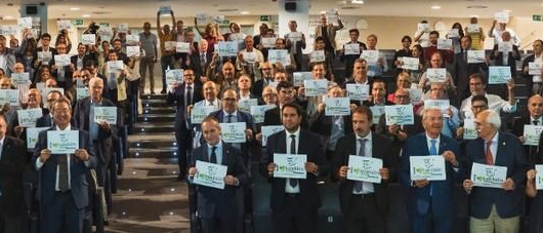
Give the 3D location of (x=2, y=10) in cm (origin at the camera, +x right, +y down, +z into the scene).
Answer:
(-687, -270, 2258)

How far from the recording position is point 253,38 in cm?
1621

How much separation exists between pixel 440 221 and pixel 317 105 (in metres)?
3.81

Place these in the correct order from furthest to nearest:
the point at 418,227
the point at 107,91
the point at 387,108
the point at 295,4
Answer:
the point at 295,4, the point at 107,91, the point at 387,108, the point at 418,227

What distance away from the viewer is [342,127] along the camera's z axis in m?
9.94

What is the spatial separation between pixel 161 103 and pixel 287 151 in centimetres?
1026

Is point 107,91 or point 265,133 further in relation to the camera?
point 107,91

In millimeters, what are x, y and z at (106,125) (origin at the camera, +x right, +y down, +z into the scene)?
(-1898, 107, 10277)

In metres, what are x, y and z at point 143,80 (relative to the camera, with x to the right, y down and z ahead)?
(-2.66, -0.75, 18.75)

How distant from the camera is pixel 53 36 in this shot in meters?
28.0

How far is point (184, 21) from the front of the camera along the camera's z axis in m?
27.2

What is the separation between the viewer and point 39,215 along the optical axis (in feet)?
27.4

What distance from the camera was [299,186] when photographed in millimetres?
7960

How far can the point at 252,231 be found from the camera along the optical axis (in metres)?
8.65

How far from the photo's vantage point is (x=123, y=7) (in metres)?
23.5

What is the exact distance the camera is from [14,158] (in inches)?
309

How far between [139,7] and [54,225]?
16.2 metres

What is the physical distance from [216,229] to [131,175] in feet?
17.0

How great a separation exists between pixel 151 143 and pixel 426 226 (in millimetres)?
7637

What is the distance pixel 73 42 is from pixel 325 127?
18.4 meters

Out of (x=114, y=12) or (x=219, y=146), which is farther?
(x=114, y=12)

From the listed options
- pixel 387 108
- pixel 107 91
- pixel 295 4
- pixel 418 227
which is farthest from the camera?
pixel 295 4

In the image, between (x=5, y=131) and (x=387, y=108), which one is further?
(x=387, y=108)
